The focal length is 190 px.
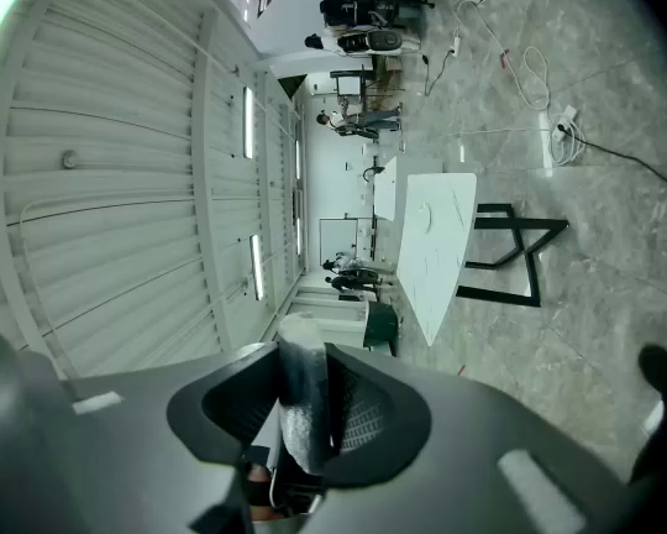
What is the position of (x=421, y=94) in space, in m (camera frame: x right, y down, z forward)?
(1.589, -2.800, 2.316)

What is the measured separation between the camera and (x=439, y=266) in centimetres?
87.6

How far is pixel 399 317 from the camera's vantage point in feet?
13.385

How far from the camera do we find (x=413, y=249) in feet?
4.050

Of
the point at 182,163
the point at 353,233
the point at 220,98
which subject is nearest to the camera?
the point at 182,163

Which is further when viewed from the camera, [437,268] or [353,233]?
[353,233]

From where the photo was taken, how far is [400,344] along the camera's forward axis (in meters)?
3.755

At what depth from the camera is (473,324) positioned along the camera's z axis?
63.85 inches

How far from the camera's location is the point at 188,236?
2.003 m

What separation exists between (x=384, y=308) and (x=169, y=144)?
5.098 metres

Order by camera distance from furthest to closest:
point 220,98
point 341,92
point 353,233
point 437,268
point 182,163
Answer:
point 353,233 → point 341,92 → point 220,98 → point 182,163 → point 437,268

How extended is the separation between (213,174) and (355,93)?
341.2cm

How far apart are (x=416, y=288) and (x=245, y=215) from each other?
3.489 metres

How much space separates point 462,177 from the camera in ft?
2.093

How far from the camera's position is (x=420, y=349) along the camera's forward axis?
2.815 m

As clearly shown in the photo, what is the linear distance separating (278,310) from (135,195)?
4.802 metres

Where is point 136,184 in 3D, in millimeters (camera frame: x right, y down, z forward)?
(-1929, -803, 1140)

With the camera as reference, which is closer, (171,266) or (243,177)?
(171,266)

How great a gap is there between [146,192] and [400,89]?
5.073 m

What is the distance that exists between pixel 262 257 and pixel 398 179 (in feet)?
12.133

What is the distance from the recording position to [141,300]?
1348mm

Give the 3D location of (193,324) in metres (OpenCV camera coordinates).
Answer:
(-1.921, 0.844, 2.132)

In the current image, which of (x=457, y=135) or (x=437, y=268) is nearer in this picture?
(x=437, y=268)
